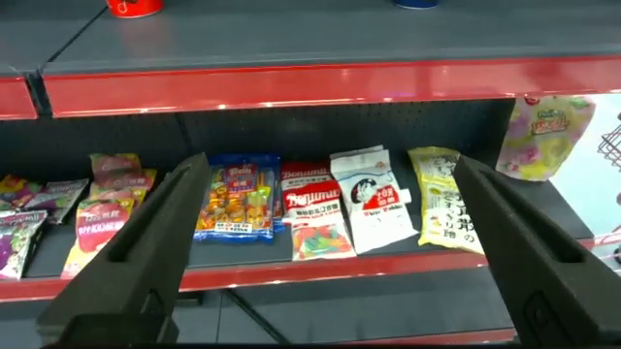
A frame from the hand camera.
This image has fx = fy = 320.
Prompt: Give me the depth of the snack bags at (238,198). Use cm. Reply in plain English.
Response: Looks like 69.6 cm.

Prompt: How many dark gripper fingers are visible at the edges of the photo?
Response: Two gripper fingers.

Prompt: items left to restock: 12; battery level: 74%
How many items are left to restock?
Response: There are 12 items left to restock.

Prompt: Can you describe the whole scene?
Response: A gripper faces a dark grey store-style shelf with red front edges. Colourful packaged bags are laid out along the middle shelf, and another bag is off to the right in front of a white area. Parts of a red object and a blue object show on the shelf above.

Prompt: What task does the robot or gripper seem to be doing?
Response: It seems to be picking up or arranging packaged bags on a shelf.

